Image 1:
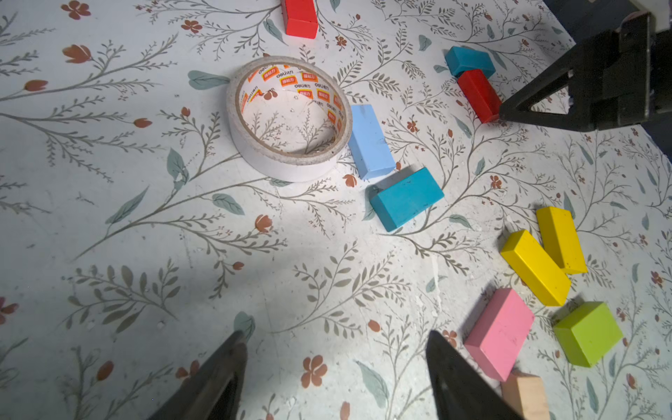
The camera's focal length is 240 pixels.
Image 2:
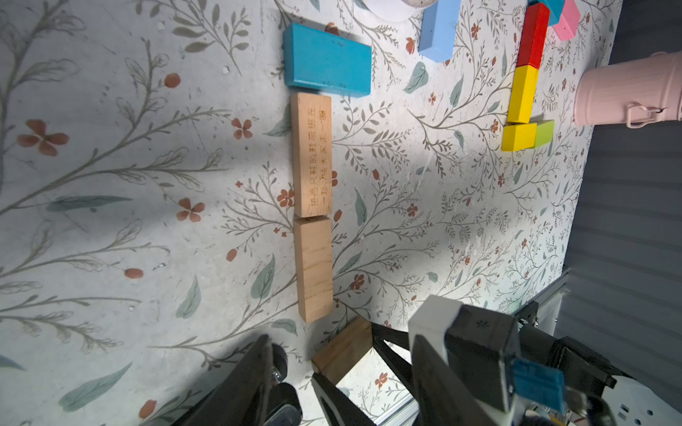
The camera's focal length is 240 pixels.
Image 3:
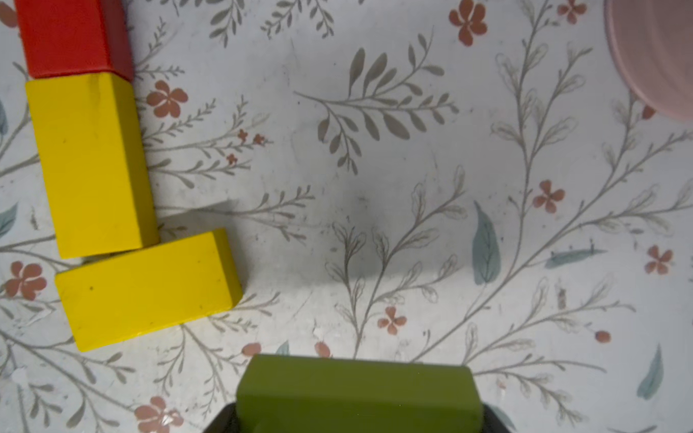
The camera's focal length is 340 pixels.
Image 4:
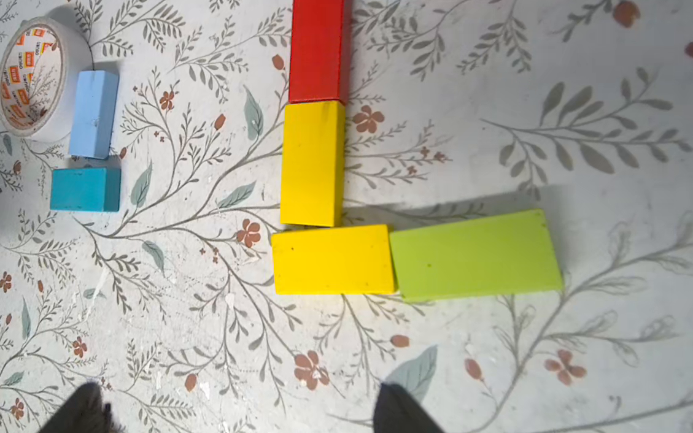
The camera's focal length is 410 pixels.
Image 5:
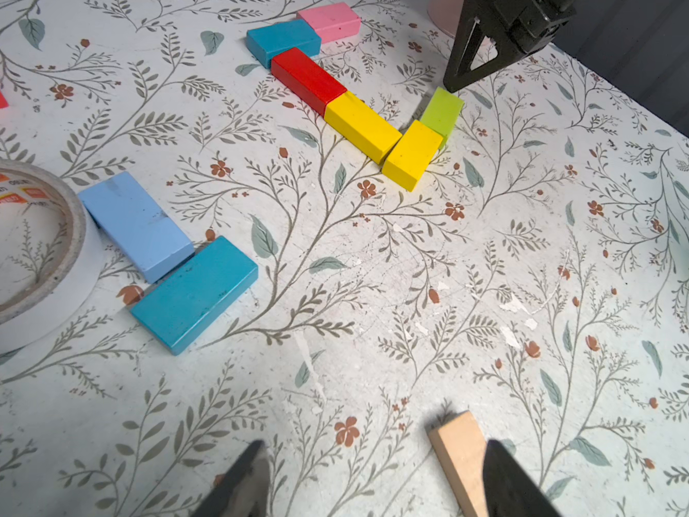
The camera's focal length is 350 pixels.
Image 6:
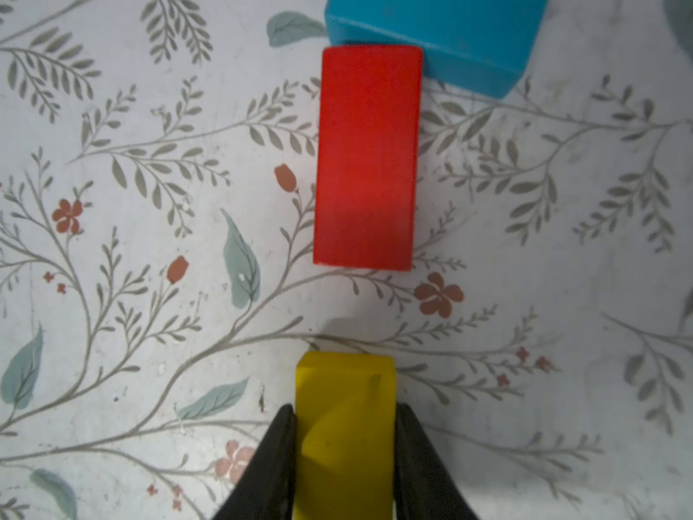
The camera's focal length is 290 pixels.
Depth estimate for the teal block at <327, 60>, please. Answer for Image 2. about 148 mm
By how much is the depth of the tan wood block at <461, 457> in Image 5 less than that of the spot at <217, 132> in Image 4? 72 mm
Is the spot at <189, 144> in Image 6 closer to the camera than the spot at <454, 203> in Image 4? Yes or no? yes
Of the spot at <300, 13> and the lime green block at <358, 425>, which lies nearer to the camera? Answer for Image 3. the lime green block at <358, 425>
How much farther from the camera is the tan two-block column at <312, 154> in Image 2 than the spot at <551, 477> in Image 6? 61 mm
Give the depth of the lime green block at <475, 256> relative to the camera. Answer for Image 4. about 200 mm
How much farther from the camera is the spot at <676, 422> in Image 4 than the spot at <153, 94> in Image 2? 78 mm
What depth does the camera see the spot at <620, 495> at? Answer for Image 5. about 201 mm
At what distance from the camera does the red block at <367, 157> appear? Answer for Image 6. about 85 mm
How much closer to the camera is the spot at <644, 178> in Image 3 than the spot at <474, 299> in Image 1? 44 mm
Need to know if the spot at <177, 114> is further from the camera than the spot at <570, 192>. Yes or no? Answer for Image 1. no
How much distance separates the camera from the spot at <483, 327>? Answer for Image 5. about 235 mm
